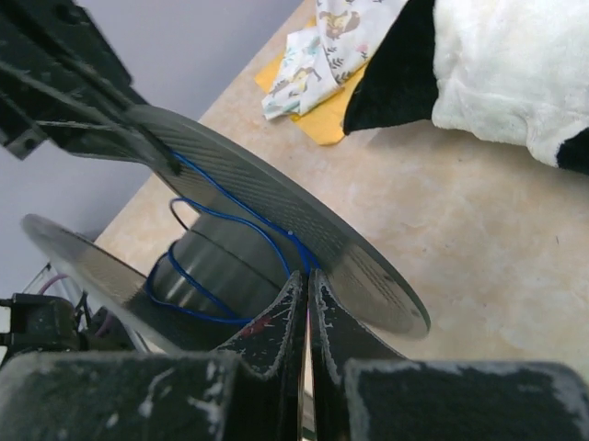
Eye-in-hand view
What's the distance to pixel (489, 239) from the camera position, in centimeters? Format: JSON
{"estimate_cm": 36}
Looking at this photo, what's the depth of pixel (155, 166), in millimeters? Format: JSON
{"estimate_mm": 200}
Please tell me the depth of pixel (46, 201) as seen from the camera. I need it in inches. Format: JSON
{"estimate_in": 27}
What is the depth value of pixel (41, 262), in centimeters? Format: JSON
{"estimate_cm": 72}
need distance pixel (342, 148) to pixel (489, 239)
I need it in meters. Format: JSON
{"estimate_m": 0.22}
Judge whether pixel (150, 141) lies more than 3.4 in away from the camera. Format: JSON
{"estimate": true}
